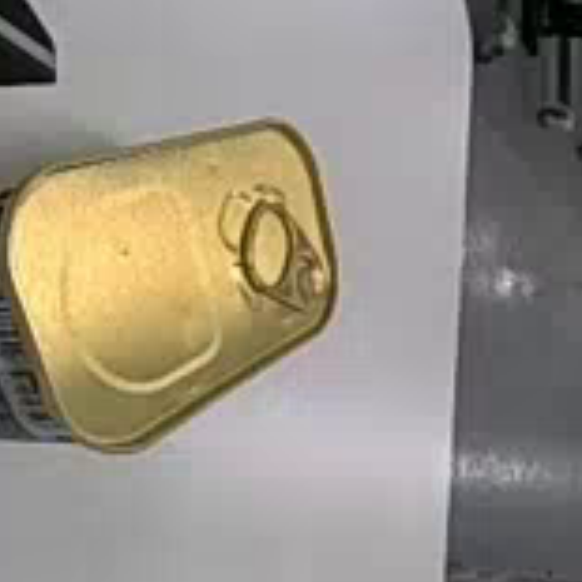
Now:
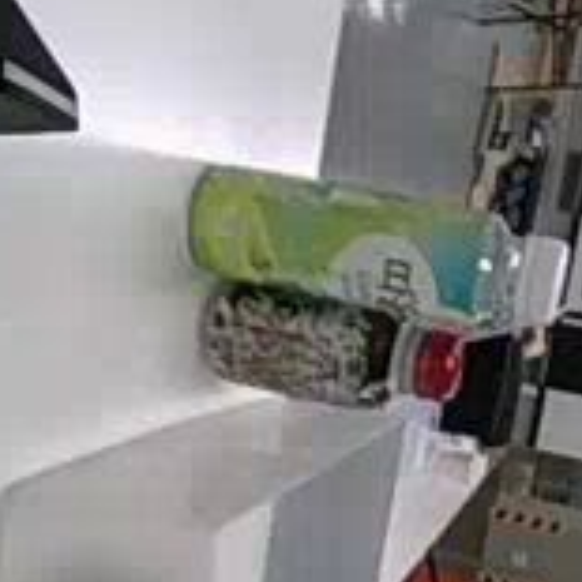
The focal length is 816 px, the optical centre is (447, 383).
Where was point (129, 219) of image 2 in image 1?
out of view
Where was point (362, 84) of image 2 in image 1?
[499, 366]
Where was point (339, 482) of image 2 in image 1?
out of view
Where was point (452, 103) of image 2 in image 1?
out of view
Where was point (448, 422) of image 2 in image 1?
out of view
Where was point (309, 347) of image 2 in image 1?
out of view
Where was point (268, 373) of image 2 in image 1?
out of view
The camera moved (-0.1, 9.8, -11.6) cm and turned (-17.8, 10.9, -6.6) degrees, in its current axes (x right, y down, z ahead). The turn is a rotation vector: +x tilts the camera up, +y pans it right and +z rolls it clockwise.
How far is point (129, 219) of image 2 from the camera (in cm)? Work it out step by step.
In image 1: out of view, so can't triangulate
Depth by eye ≈ 35.0 cm
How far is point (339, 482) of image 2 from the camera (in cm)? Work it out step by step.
In image 1: out of view, so can't triangulate
Depth by eye ≈ 55.4 cm
